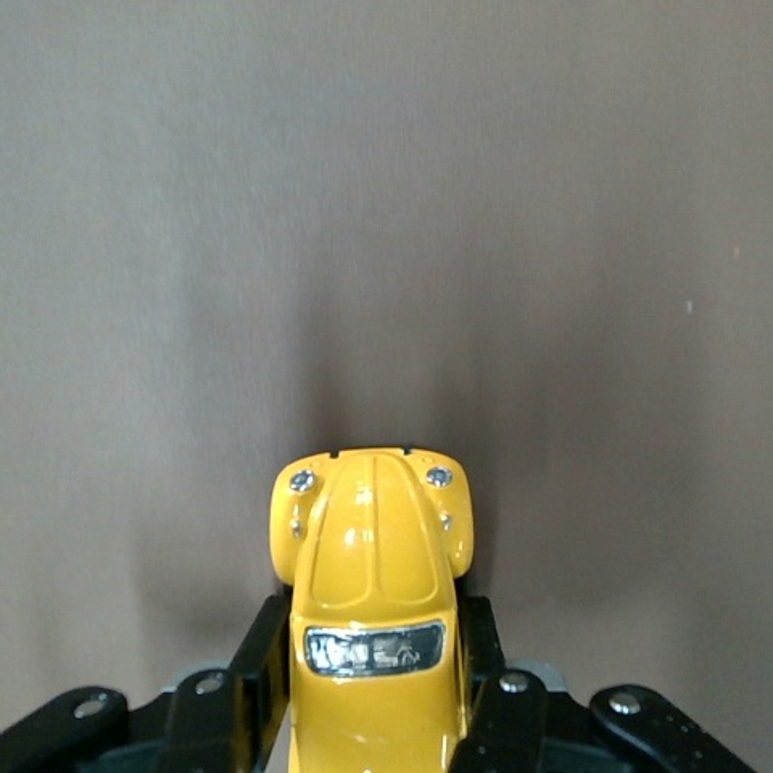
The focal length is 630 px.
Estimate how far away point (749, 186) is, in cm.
16.1
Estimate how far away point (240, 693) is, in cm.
11.6
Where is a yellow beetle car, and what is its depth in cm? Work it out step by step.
Location: (372, 530)
Edges: (292, 610), (456, 610)
Span in the image = 456 - 292 = 164 px
True span ~ 3.5 cm
Depth = focal length * true span / span in the image = 630 * 3.5 / 164 = 13.4 cm
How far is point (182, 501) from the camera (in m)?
0.16
